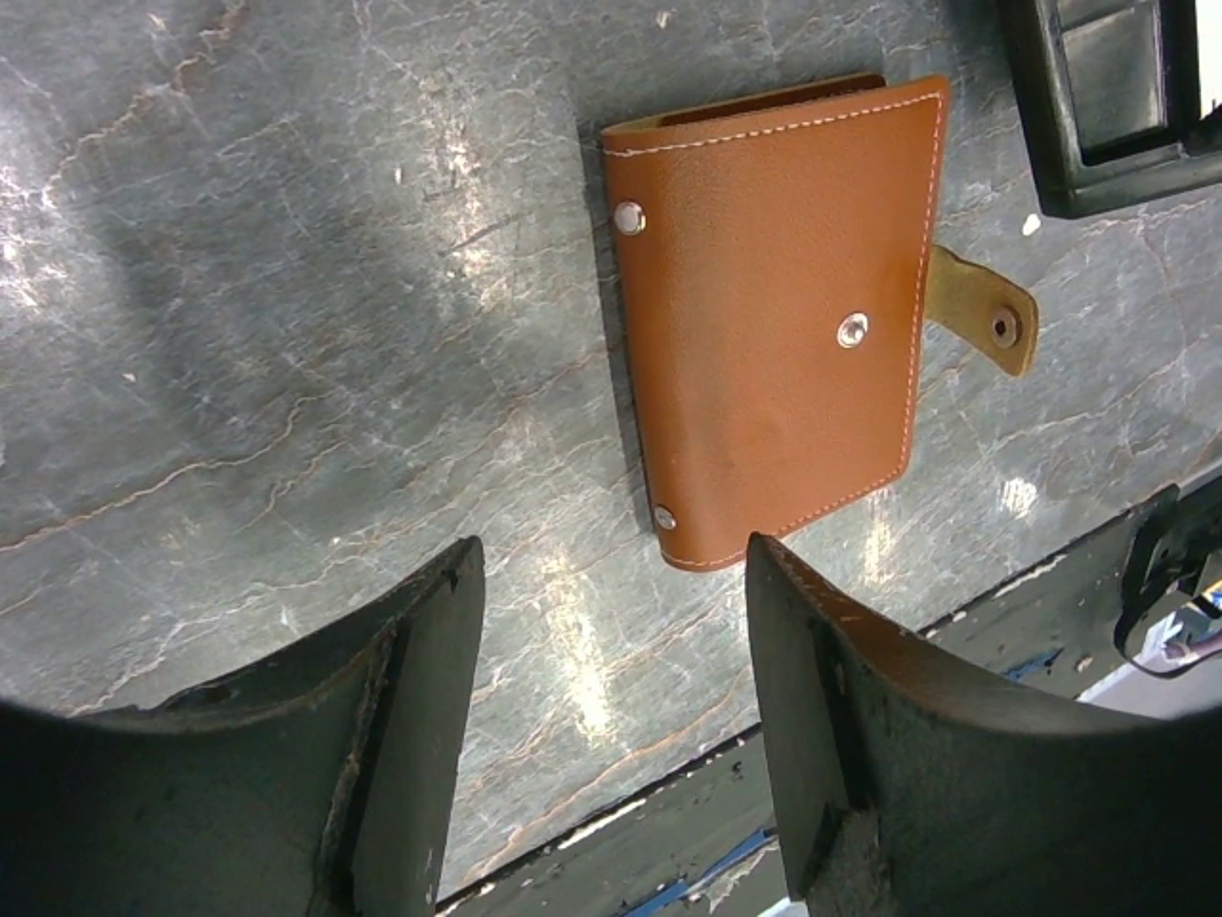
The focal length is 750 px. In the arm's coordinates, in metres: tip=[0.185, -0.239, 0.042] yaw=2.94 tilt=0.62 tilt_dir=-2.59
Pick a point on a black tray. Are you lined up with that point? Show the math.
Black tray: at (1110, 94)
Spot straight below the gripper: (545, 486)
Offset right in the picture ≈ 0.120 m
Offset up in the picture ≈ 0.084 m
Picture right, in the arm's axes = (cos(yaw), sin(yaw)) = (cos(2.94), sin(2.94)) = (-0.980, 0.200)
Picture up, in the arm's axes = (-sin(yaw), cos(yaw)) = (-0.200, -0.980)
Move = offset right × picture right + offset up × picture up = 0.120 × (-0.980, 0.200) + 0.084 × (-0.200, -0.980) = (-0.134, -0.058) m
Goal = tip + move = (0.185, -0.239) + (-0.134, -0.058) = (0.051, -0.297) m
Length of the move = √((-0.134)² + (-0.058)²) = 0.146 m
Lined up (within 0.02 m)? 0.146 ≥ 0.02, so no
